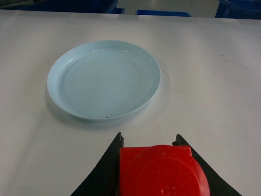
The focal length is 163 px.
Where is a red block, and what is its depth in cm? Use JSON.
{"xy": [161, 172], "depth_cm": 6.0}
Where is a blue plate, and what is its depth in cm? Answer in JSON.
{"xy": [103, 79], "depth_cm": 28.3}
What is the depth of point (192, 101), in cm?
26.4
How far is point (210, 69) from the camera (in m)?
0.314
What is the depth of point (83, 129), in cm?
22.7
